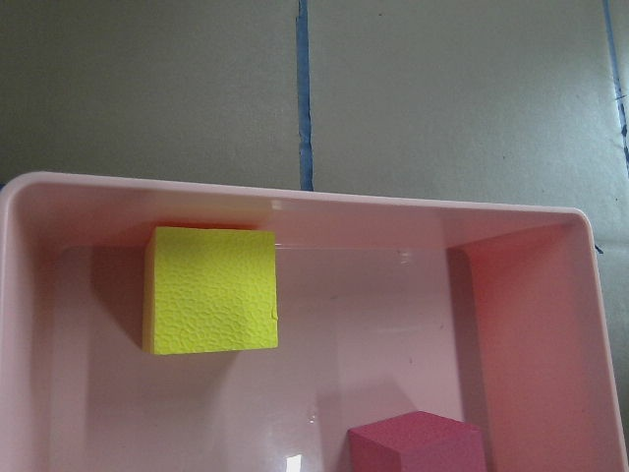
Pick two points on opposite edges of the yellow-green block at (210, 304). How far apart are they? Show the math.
Real span ~ 6.2 cm
Edge pixels: (210, 228), (210, 352)
Span in pixels = 352 - 228 = 124 px
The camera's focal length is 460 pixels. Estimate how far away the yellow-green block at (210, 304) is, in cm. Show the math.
Distance = focal length * real span / span in pixels = 460 * 6.2 / 124 = 23.0 cm
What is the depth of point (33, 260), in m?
0.211
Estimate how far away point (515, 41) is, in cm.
46.6
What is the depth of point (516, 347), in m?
0.343
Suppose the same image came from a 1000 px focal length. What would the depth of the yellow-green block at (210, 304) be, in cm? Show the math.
Distance = focal length * real span / span in pixels = 1000 * 6.2 / 124 = 50.0 cm
